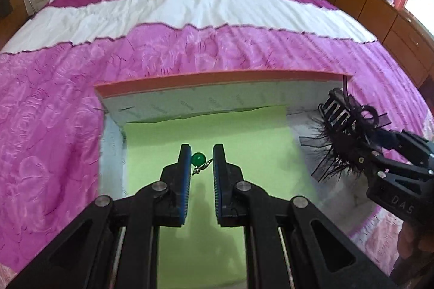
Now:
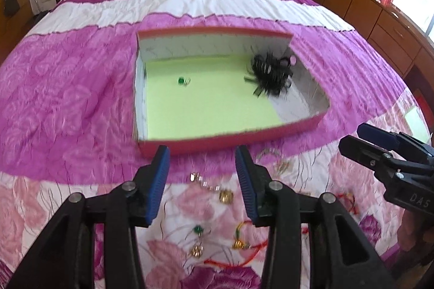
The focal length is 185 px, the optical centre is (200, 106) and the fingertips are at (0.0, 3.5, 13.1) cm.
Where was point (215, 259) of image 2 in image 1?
out of view
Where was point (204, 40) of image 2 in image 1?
[219, 91]
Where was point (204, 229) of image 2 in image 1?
out of view
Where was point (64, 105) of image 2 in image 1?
[22, 186]
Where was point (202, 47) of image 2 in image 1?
[216, 100]
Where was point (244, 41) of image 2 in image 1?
[284, 88]
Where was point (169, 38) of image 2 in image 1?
[158, 93]
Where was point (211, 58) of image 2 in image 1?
[233, 113]
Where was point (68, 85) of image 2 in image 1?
[24, 151]
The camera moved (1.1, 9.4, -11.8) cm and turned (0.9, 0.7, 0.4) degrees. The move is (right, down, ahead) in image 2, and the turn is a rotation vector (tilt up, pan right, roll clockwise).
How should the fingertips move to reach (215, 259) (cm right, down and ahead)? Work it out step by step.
In image 1: out of view, so can't triangulate
Estimated depth ≈ 14.6 cm
Right of the camera ≈ 1.5 cm
Down from the camera ≈ 16.2 cm
From the fingertips = (right, down, depth) - fingertips = (1.5, 16.2, 14.6) - (0.0, 3.5, 13.1) = (1.5, 12.7, 1.5) cm
Between the fingers? no
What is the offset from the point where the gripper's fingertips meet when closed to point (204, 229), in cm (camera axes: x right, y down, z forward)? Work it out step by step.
In image 1: out of view, so can't triangulate
Estimated depth ≈ 16.9 cm
Right of the camera ≈ 0.4 cm
Down from the camera ≈ 13.4 cm
From the fingertips = (right, down, depth) - fingertips = (0.4, 13.4, 16.9) - (0.0, 3.5, 13.1) = (0.4, 9.9, 3.8) cm
Between the fingers? no
